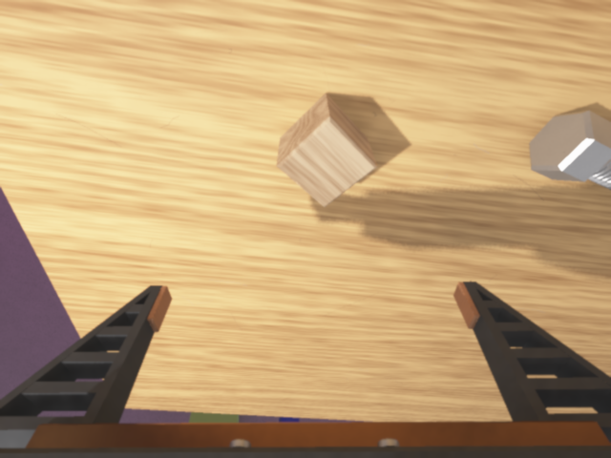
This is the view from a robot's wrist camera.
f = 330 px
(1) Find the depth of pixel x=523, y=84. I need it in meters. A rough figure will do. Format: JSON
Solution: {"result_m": 0.17}
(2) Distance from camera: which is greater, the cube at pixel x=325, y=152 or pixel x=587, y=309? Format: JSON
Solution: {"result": "pixel x=587, y=309"}
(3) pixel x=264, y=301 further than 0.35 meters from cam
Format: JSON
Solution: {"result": false}
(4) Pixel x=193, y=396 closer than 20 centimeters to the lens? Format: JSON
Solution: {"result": false}
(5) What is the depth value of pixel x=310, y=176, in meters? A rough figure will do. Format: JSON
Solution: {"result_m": 0.16}
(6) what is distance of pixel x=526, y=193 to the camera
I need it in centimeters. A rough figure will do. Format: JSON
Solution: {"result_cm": 21}
